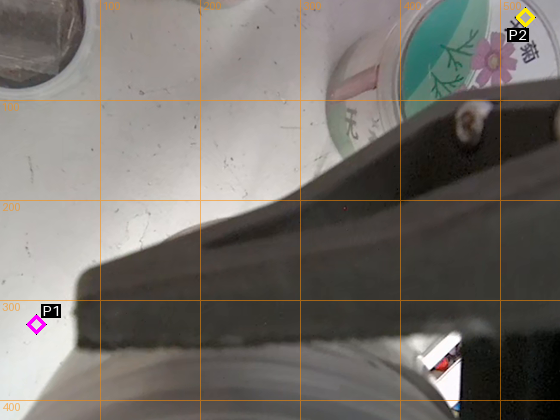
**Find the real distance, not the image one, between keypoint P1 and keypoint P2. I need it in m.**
~0.279 meters

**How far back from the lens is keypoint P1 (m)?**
~0.305 meters

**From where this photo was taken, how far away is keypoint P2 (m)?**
~0.270 meters

